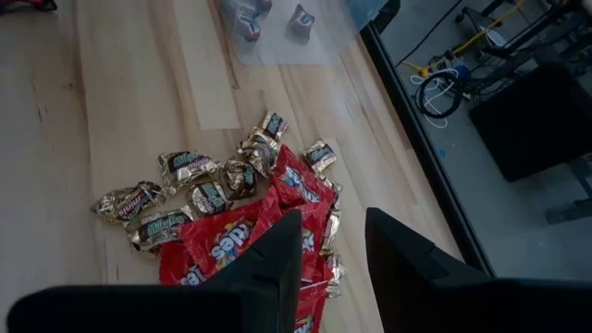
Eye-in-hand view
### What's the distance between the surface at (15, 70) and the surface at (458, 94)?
Looks like 218.4 centimeters.

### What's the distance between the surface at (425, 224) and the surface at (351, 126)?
Looks like 15.8 centimeters.

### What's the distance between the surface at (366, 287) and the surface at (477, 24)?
Looks like 325.0 centimeters.

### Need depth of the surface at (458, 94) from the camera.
The camera is 196.8 centimeters from the surface at (458, 94).

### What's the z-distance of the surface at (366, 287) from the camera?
About 30.7 centimeters from the camera.

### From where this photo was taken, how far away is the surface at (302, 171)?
Roughly 28.7 centimeters.

